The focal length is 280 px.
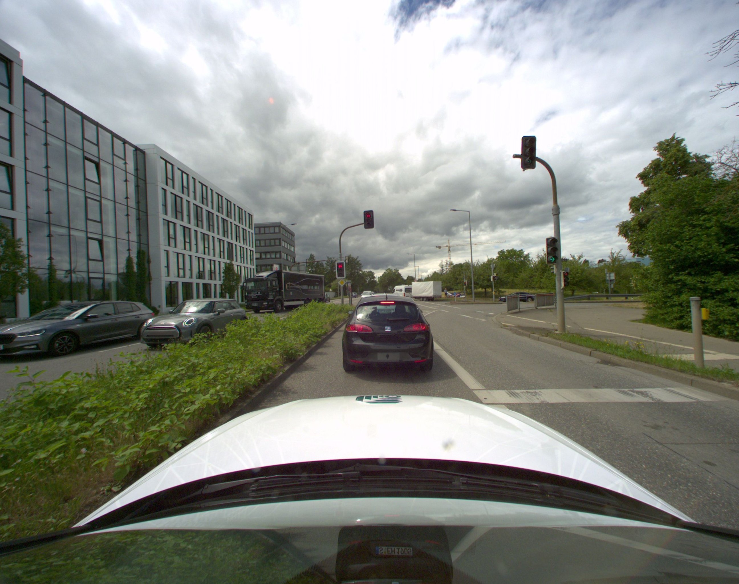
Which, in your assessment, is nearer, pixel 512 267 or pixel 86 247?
pixel 86 247

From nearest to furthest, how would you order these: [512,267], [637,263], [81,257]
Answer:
1. [637,263]
2. [81,257]
3. [512,267]

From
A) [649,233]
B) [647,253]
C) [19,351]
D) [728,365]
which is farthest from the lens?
[647,253]

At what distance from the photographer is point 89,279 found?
956 inches

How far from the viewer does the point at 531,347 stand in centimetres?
730

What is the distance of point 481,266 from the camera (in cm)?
4801

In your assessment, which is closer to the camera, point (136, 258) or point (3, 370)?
point (3, 370)

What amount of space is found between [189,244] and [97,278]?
12.1m

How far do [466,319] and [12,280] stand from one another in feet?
76.6

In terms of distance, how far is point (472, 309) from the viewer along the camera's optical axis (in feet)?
71.1

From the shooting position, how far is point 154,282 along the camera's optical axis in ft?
100

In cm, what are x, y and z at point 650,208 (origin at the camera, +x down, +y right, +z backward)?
(-361, 1234, -1237)

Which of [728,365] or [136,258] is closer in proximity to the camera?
[728,365]

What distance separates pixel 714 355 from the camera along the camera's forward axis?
247 inches

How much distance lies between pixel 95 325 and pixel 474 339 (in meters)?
11.5

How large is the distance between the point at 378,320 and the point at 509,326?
811cm

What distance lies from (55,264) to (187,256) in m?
14.0

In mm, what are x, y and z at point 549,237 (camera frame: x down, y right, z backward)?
(-1626, 5482, -8675)

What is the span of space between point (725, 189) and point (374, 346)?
498 inches

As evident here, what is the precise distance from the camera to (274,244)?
73274 millimetres

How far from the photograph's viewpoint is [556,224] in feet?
28.8

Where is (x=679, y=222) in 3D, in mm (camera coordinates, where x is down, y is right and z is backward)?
(-2377, 10844, -9839)

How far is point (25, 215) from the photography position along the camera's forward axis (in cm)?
1883
